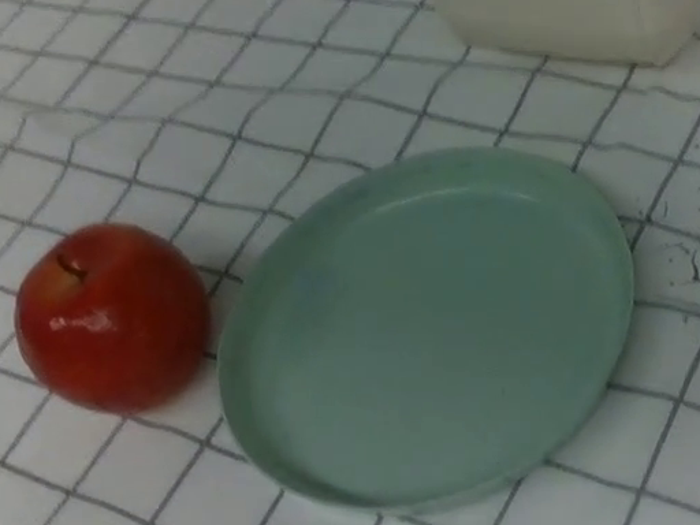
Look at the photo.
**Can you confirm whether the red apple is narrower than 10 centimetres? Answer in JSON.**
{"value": true}

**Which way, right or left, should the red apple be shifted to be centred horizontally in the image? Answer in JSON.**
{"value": "right"}

